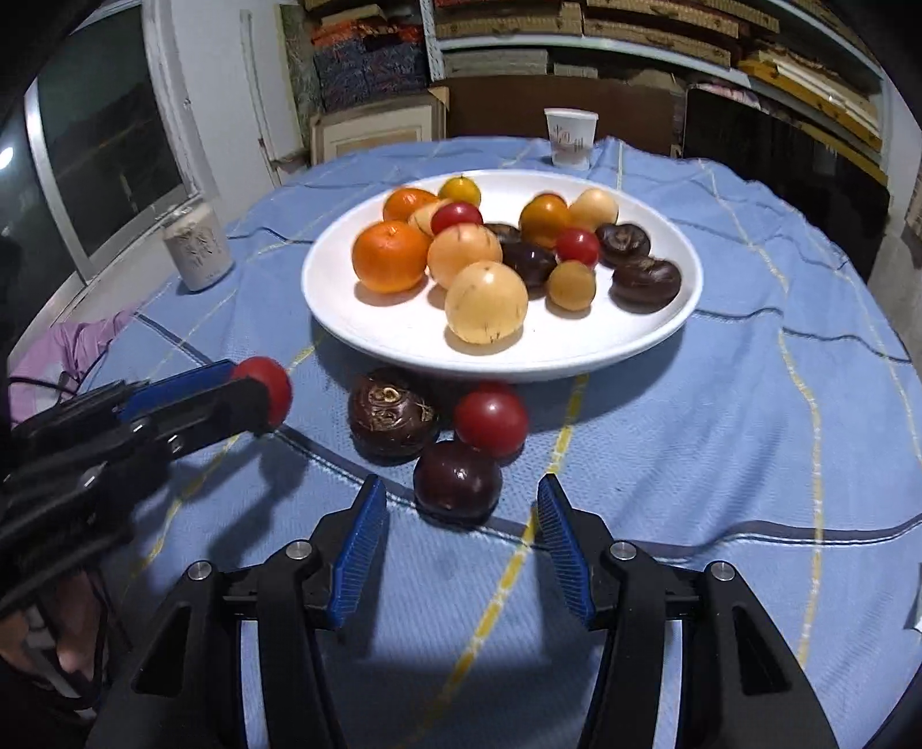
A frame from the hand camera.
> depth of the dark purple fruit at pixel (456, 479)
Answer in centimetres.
11.7 centimeters
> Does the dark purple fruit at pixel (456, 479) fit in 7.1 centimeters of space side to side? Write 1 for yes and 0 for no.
1
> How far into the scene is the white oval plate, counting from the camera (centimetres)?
19.1 centimeters
